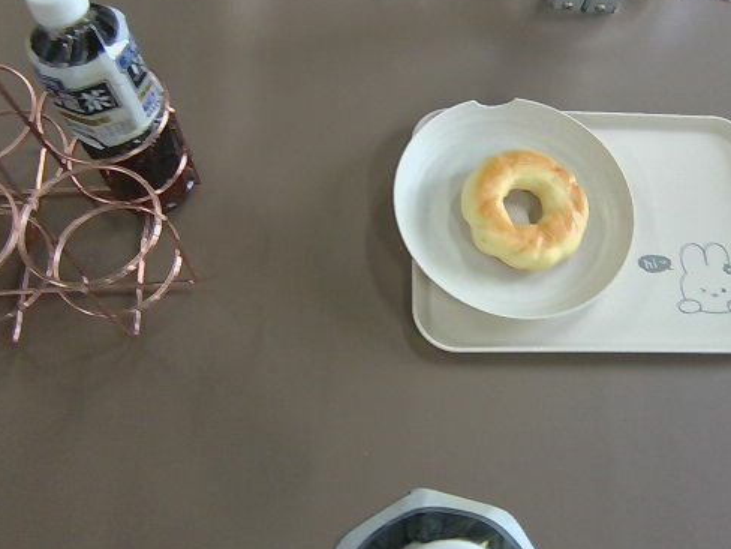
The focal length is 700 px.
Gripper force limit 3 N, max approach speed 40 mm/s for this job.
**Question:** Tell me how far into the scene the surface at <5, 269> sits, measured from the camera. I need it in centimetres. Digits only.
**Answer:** 55.1

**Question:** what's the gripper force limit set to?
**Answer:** 3 N

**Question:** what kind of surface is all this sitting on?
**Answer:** a plain brownish-grey tabletop

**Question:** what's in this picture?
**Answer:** A ring-shaped bread on a white plate resting on a tray with a bunny drawing, with a dark drink bottle in a copper wire rack to the left.

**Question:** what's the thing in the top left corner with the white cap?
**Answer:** It's a labelled plastic bottle of dark liquid.

